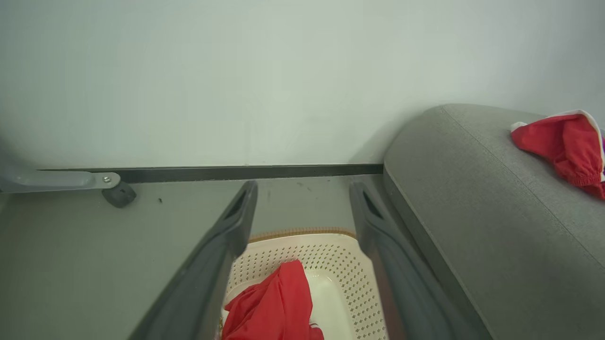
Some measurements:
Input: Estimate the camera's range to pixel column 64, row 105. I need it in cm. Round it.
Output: 39 cm from the camera.
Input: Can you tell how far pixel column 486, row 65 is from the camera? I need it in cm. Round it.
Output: That's 58 cm.
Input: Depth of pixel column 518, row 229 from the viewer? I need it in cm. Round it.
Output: It's roughly 39 cm from the lens.
